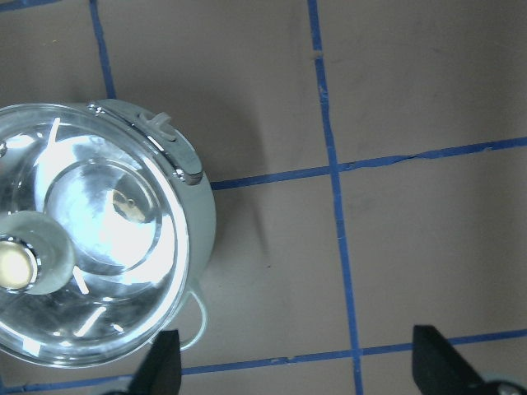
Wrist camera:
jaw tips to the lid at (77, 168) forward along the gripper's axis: 259 mm.
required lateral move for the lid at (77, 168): Left.
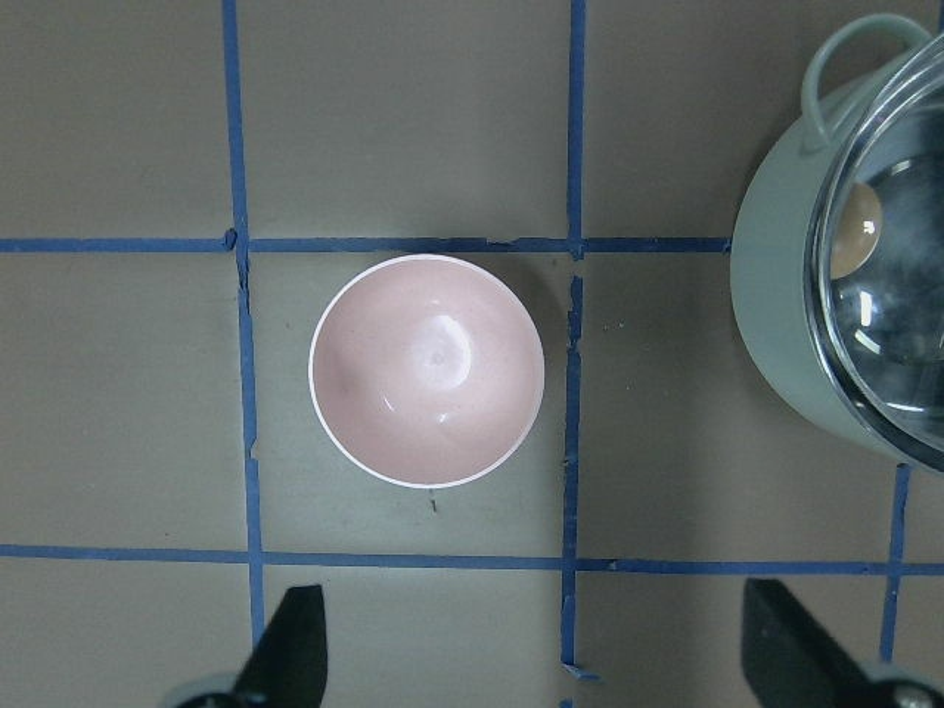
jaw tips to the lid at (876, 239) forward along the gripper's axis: 252 mm.
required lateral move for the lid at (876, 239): Right.
